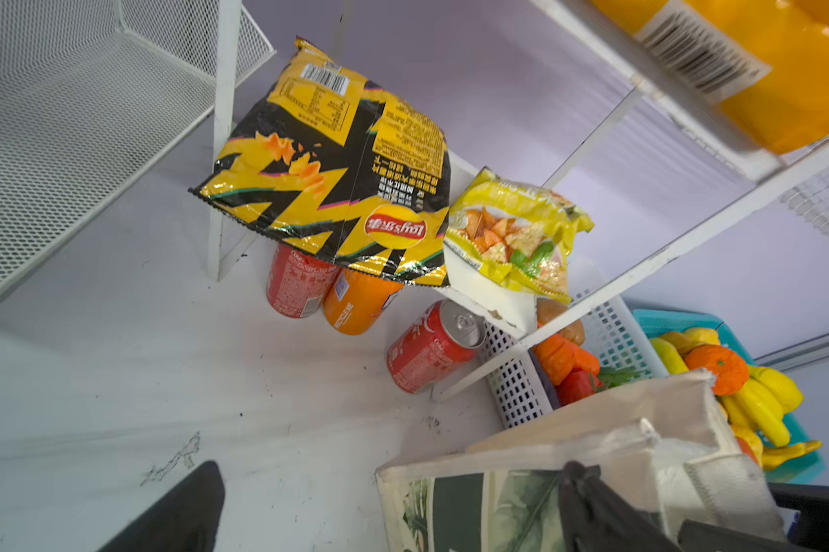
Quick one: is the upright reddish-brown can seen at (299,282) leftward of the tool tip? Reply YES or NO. YES
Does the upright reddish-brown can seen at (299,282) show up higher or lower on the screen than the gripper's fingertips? higher
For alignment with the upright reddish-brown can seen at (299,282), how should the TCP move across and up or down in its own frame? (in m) left by 0.088 metres and down by 0.049 metres
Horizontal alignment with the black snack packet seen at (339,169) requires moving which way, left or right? left
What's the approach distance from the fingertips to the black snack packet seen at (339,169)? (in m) approx. 0.217 metres
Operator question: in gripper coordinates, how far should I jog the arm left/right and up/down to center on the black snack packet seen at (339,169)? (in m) left by 0.040 metres and up by 0.050 metres
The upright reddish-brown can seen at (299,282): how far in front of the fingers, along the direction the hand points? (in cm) approx. 23.2 centimetres
